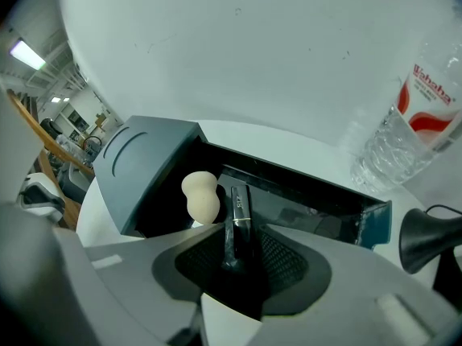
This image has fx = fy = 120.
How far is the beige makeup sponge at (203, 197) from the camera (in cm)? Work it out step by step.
Real span ≈ 3.3 cm
Endpoints: (186, 199), (218, 196)
Apparent span = √((218 - 186)² + (199 - 196)²) = 32 px
Depth = focal length · real span / apparent span = 120 · 3.3 / 32 = 12.4 cm
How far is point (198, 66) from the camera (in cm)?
17.3
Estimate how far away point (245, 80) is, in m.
0.159
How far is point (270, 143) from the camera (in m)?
0.192
